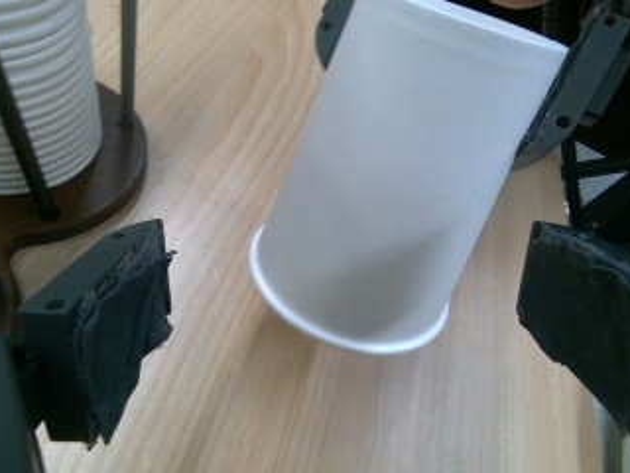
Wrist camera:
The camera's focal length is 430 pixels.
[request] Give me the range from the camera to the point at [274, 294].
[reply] 13.8 cm.
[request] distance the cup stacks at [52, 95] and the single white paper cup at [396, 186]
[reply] 13.4 cm.
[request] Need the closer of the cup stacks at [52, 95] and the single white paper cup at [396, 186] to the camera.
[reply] The single white paper cup.
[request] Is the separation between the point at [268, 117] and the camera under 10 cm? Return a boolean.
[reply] False
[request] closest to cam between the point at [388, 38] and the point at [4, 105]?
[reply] The point at [388, 38].
